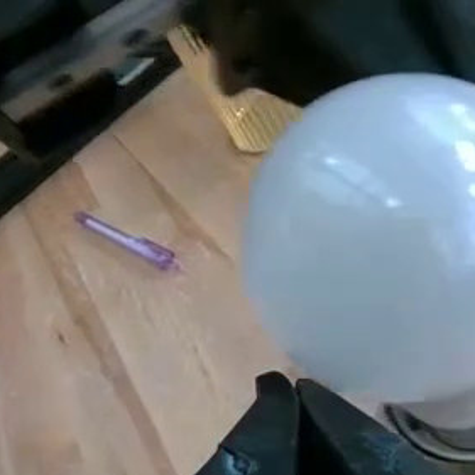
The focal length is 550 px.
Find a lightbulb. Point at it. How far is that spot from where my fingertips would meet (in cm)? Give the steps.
Where the fingertips would meet: pixel (298, 401), depth: about 10.9 cm
Lightbulb: pixel (409, 240), depth: about 9.1 cm
Forward = object depth - fingertip depth = 9.1 - 10.9 = -1.8 cm
Right of the fingertips: about 1.7 cm
Down from the fingertips: about -3.0 cm
Straight-line distance = sqrt(forward^2 + right^2 + down^2) = sqrt((-1.8)^2 + 1.7^2 + (-3.0)^2) = 3.9 cm
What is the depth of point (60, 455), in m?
0.302
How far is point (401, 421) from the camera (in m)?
0.199
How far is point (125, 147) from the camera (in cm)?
48.0
